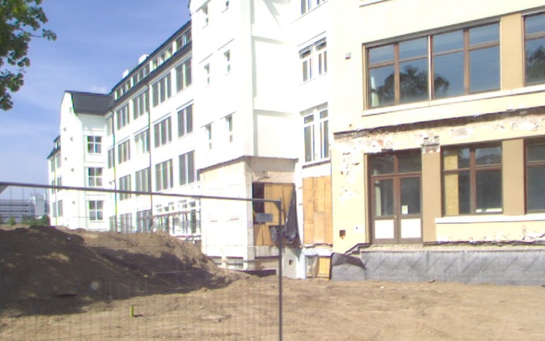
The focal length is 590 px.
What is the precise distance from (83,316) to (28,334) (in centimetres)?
196

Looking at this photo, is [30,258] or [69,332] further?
[30,258]

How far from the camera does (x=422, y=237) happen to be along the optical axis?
882 inches

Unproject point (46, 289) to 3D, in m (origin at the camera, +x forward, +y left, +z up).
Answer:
(14.31, 5.59, -2.82)

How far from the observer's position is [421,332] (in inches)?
360

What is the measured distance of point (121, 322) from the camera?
10356 millimetres

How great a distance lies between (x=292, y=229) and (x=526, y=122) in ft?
58.5

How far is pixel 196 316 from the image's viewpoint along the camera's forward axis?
1065 centimetres

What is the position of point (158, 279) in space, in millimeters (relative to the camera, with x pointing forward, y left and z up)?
(18513, 3655, -3359)

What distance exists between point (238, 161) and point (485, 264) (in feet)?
61.4

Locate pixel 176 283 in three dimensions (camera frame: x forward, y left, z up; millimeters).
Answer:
(19011, 3149, -3578)

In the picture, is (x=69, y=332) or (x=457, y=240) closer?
(x=69, y=332)

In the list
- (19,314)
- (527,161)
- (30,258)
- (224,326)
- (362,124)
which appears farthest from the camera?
(362,124)

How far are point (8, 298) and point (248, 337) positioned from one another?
773 cm

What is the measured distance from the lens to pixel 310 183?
1397 inches

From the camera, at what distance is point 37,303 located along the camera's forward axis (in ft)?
44.5

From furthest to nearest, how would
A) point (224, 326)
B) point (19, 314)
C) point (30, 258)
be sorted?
1. point (30, 258)
2. point (19, 314)
3. point (224, 326)

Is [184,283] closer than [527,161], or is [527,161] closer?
[184,283]

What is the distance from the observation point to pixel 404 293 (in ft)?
46.8

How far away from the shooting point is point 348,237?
2370 cm

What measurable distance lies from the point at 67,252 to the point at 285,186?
21688mm

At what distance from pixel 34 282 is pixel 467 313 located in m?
10.3

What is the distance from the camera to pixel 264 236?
3562 cm
